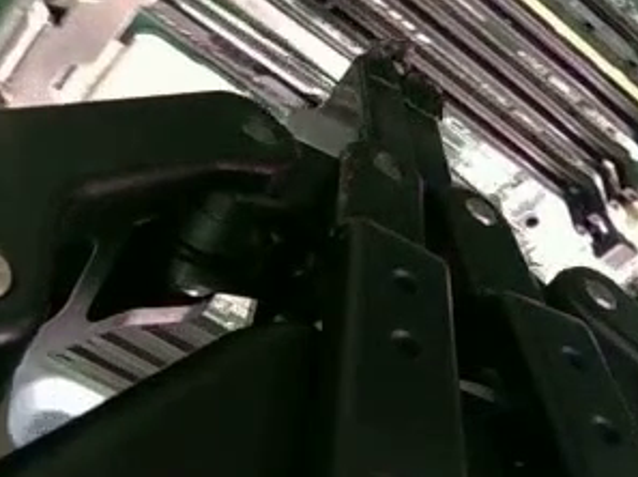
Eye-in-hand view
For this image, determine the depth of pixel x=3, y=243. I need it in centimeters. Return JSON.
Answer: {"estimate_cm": 7.6}
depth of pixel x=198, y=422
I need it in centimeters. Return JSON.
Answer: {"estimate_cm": 7.5}
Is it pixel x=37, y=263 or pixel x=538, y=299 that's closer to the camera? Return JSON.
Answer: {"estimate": "pixel x=37, y=263"}
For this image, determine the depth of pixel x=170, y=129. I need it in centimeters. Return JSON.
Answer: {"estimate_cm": 10.2}
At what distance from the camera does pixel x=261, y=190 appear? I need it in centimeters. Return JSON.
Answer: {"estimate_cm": 10.8}
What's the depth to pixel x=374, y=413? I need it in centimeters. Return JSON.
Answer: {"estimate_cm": 7.4}
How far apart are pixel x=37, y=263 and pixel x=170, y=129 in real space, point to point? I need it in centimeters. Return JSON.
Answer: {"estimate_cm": 3.1}
